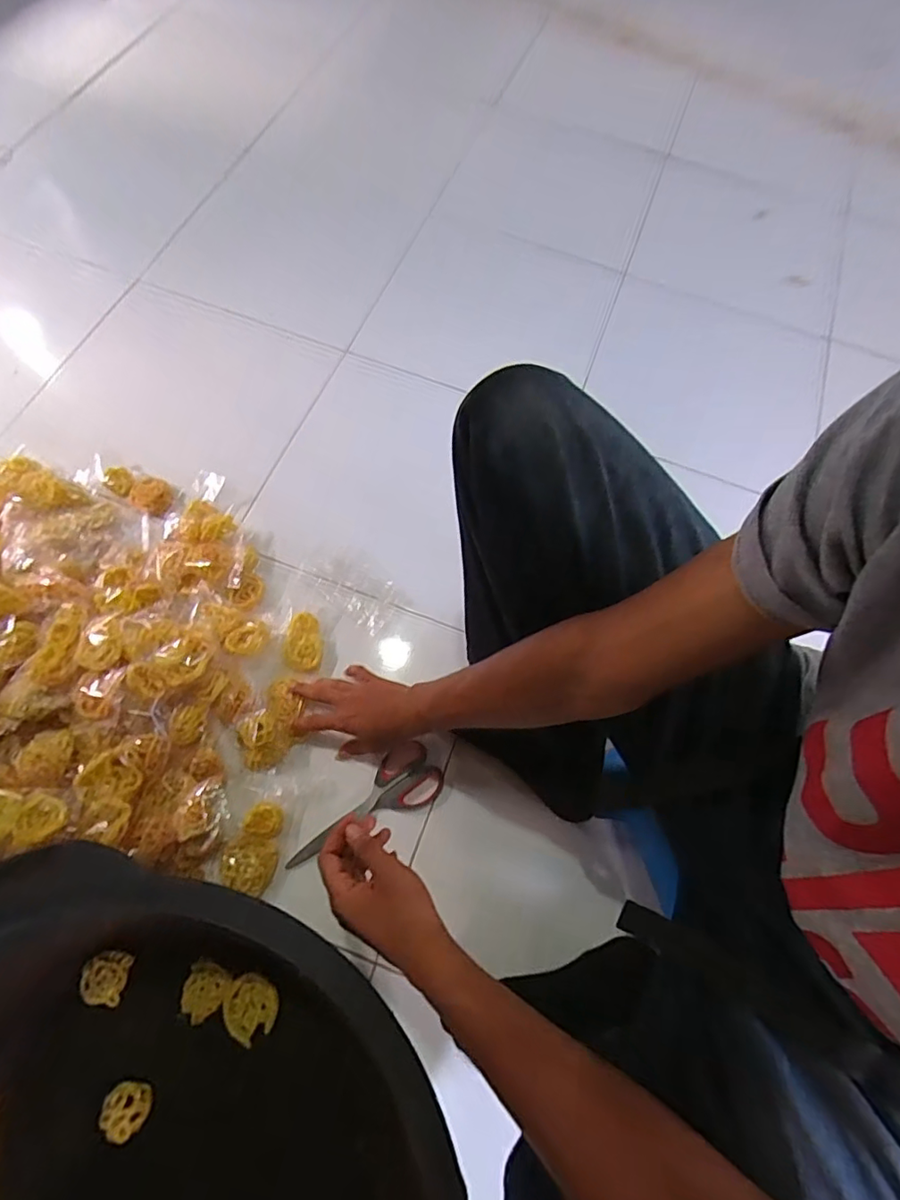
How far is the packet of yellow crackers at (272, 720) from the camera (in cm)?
66.2
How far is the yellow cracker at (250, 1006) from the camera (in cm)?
55.5
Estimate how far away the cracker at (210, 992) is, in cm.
56.4
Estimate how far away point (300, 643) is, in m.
0.709
